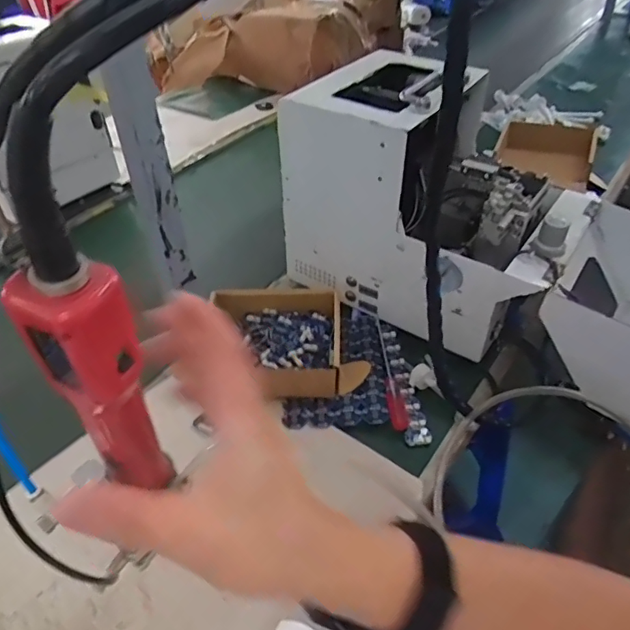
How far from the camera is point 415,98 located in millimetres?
563

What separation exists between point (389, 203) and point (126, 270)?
633 millimetres

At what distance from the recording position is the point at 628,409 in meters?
0.565

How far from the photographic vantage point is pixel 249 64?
4.235 feet

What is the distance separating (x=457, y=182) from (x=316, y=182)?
0.167m

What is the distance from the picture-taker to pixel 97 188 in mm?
950

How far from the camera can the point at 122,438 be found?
265mm

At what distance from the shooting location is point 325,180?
62.2 cm

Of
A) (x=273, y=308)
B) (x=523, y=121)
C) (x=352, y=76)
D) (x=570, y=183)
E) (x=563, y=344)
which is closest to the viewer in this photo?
(x=563, y=344)

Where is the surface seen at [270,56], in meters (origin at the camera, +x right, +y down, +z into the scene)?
(-0.103, -0.603, 1.236)

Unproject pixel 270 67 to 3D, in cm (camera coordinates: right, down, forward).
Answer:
(-10.6, -58.8, 125.9)

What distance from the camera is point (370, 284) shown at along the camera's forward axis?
2.247ft

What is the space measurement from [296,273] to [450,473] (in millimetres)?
761

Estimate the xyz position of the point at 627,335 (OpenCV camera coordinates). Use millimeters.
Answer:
(307, 20, 520)

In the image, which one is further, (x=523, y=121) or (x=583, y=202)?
(x=523, y=121)

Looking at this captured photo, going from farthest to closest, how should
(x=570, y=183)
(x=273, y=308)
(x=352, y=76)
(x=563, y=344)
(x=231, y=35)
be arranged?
1. (x=231, y=35)
2. (x=570, y=183)
3. (x=273, y=308)
4. (x=352, y=76)
5. (x=563, y=344)

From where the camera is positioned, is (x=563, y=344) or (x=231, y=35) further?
(x=231, y=35)

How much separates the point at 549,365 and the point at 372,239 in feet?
0.858

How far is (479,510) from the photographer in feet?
4.073

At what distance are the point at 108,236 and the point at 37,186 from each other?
2.883 ft

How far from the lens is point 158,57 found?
1518mm

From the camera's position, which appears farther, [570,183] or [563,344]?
[570,183]

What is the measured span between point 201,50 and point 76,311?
1310 millimetres
